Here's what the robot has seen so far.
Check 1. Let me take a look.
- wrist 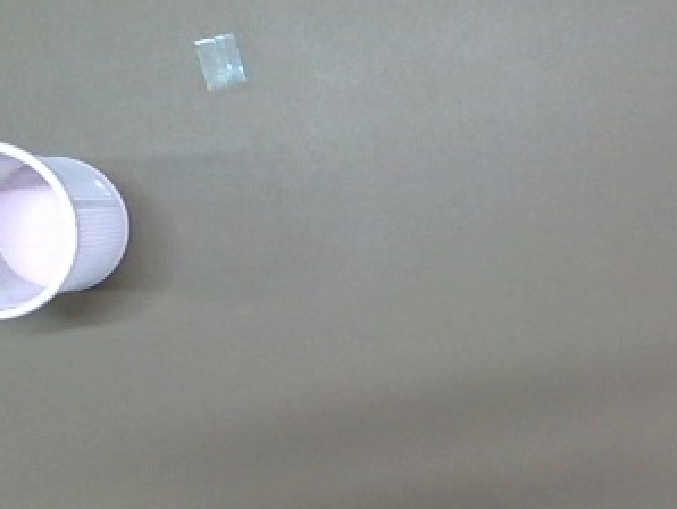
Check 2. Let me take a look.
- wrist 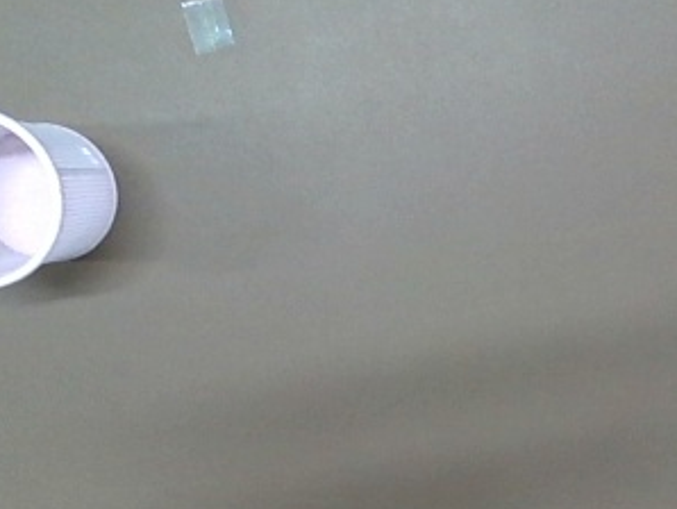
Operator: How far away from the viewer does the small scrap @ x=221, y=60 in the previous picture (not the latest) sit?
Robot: approx. 53.7 cm
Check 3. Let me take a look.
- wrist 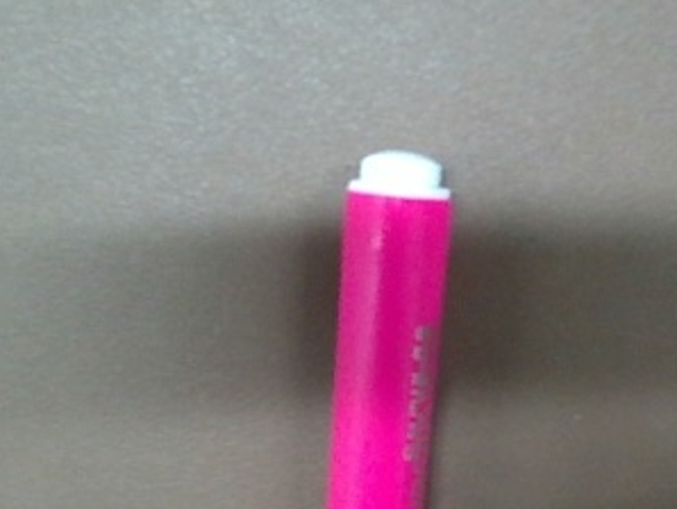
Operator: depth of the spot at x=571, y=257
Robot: approx. 13.2 cm
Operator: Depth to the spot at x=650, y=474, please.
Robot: approx. 13.5 cm
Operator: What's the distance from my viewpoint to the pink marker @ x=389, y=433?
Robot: approx. 13.1 cm
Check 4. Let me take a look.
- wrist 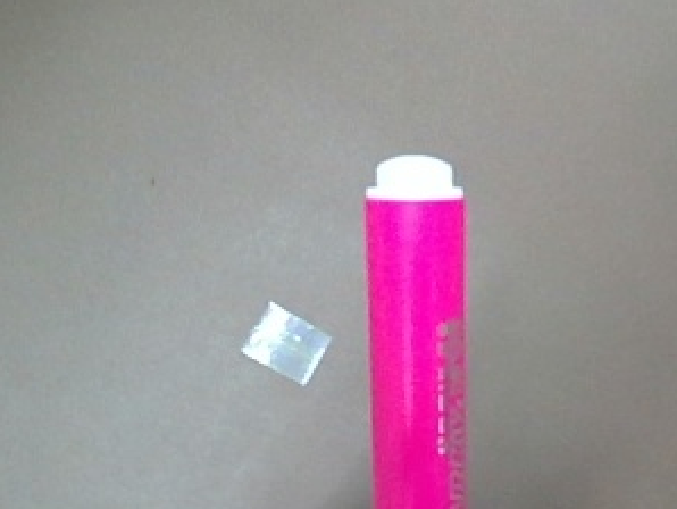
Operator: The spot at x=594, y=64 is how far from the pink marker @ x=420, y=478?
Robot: approx. 28.9 cm
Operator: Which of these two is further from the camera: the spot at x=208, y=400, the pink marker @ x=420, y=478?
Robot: the spot at x=208, y=400
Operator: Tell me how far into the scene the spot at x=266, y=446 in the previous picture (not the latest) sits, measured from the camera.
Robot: approx. 14.2 cm
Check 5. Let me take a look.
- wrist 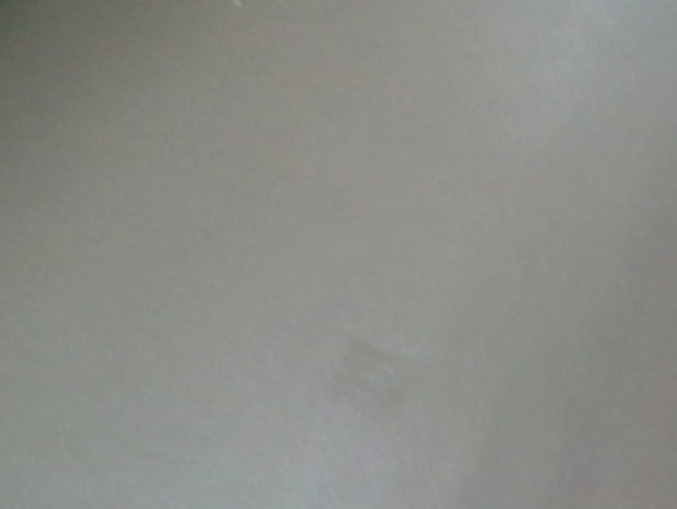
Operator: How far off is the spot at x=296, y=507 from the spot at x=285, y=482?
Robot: approx. 0.9 cm
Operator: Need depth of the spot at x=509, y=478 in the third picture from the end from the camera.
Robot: approx. 13.9 cm
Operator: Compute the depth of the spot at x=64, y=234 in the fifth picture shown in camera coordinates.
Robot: approx. 32.7 cm
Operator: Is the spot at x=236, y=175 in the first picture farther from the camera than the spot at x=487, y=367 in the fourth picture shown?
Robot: yes
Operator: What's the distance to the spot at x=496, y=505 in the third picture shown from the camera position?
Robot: approx. 14.0 cm
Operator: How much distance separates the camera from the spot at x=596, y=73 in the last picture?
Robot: approx. 37.1 cm
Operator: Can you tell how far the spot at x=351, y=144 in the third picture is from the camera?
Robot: approx. 13.3 cm
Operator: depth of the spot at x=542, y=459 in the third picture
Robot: approx. 13.8 cm
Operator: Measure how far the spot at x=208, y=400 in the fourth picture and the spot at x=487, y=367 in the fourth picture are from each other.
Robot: approx. 11.2 cm
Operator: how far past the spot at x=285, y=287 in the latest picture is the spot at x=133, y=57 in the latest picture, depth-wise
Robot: approx. 5.2 cm
